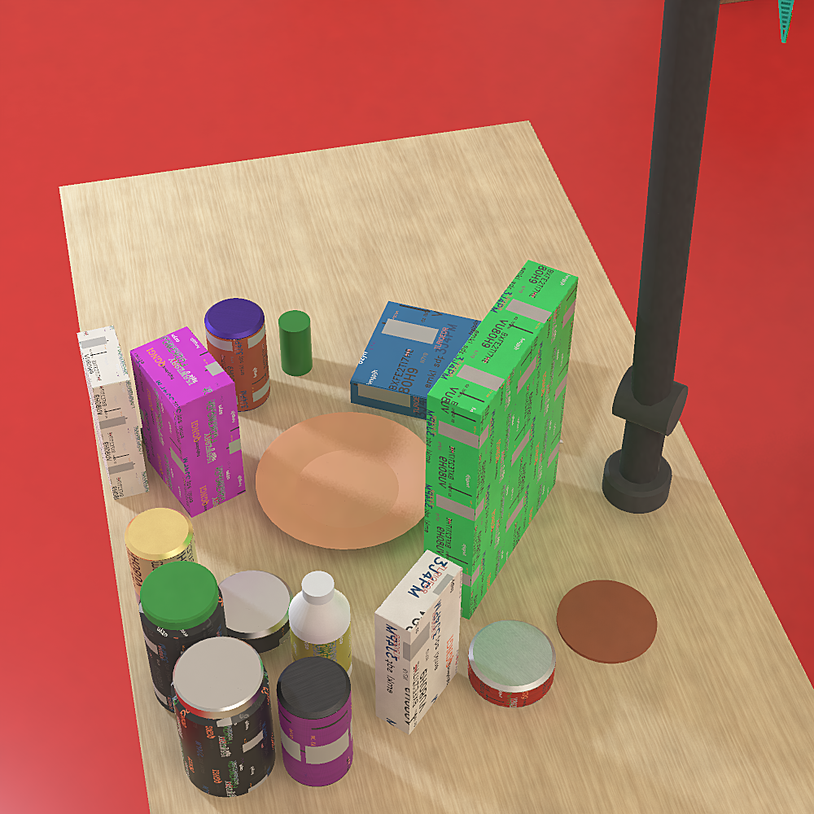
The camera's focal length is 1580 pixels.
- How far does the plate near 343,480 lie from the point of view of this shot?
- 172 centimeters
- Find the depth of the point at 179,448.
- 162 centimeters
- Say the depth of the jar near 177,618.
- 141 centimeters
- How much distance separates the camera from the cylinder near 295,343?
- 180 centimeters
- Measure the plate near 343,480 to the cylinder near 295,343, straight line.
- 18 centimeters
